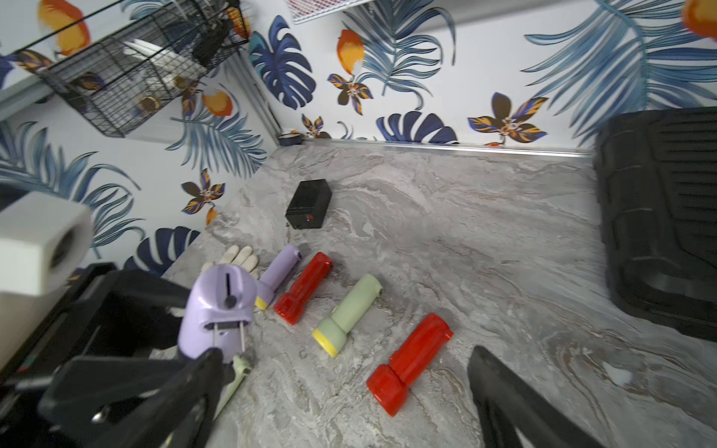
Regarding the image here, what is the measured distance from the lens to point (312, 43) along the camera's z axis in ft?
1.938

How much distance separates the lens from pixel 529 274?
34.7 centimetres

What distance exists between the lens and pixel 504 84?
0.452 m

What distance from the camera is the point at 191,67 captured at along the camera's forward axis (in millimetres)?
518

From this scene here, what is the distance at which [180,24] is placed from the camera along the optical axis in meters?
0.607

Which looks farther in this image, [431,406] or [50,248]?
[431,406]

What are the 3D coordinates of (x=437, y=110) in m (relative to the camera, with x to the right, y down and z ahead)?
(0.200, -0.225, 0.554)

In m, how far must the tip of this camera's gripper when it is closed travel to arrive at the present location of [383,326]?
0.299

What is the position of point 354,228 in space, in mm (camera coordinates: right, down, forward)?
(15, 16, 511)

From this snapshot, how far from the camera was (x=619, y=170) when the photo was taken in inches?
12.57

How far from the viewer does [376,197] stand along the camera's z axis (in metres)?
0.543

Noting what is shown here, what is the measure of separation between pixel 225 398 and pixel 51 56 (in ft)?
2.149

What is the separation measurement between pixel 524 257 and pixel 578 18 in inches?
12.59

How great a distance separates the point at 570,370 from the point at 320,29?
687mm

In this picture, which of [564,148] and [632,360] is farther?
[564,148]

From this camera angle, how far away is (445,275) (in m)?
0.387

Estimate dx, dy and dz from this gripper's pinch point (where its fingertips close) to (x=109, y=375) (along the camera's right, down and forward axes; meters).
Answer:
(-0.124, 0.025, 0.035)

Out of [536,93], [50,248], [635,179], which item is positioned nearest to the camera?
[50,248]

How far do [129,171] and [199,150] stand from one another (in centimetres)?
17.0

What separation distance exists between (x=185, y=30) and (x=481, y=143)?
0.751 meters

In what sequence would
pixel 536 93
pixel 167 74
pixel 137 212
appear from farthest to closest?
1. pixel 137 212
2. pixel 167 74
3. pixel 536 93

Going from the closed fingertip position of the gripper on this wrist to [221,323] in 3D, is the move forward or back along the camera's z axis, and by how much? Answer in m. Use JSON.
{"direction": "forward", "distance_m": 0.045}

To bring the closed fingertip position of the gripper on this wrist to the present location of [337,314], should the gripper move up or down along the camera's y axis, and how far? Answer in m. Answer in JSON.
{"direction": "down", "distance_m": 0.080}

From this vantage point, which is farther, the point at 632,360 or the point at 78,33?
the point at 78,33

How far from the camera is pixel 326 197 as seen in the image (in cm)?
56.5

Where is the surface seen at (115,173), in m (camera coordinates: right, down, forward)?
(-0.540, -0.099, 0.584)

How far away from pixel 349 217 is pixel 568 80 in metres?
0.427
